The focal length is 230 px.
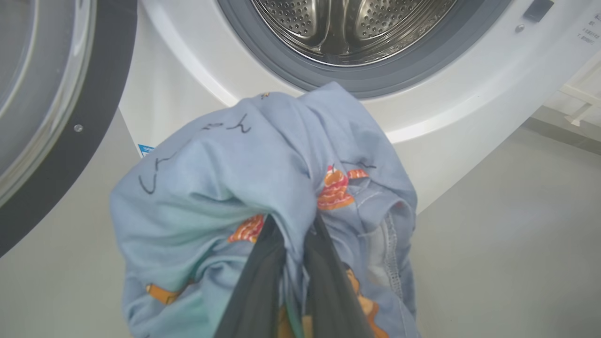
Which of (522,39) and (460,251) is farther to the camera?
(460,251)

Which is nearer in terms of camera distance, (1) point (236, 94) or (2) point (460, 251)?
(1) point (236, 94)

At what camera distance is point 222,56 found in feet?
0.92

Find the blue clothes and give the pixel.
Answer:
(244, 178)

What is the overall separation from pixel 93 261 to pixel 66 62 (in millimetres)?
349

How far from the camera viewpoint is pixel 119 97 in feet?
0.71

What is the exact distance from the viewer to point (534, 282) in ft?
1.76

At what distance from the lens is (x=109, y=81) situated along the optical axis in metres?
0.20

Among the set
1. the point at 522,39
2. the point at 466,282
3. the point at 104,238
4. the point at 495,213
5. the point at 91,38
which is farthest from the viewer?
the point at 495,213

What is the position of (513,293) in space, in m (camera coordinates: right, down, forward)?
(0.490, 0.288, 0.505)

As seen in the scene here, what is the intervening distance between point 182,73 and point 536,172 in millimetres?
1258

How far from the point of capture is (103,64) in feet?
0.61

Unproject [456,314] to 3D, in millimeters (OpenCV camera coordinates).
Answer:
(312, 292, 446)

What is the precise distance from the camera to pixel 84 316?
31.9 cm

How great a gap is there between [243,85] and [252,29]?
0.234 feet

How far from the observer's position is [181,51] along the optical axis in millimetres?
267

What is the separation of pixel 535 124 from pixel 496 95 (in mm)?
1276

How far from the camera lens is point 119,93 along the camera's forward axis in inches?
8.53
